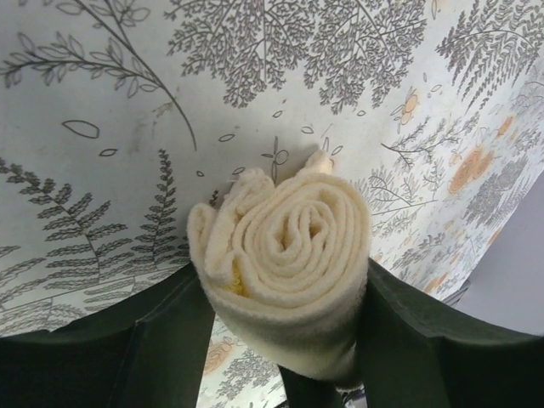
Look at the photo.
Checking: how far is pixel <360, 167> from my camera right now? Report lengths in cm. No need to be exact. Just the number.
19
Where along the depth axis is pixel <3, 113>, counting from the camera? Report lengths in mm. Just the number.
79
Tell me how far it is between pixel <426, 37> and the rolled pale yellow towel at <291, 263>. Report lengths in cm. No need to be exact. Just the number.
12
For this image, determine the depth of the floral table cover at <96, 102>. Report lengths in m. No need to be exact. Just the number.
0.09
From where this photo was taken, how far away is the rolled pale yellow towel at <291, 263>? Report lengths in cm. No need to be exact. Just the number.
11
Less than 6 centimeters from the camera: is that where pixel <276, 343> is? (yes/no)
No.
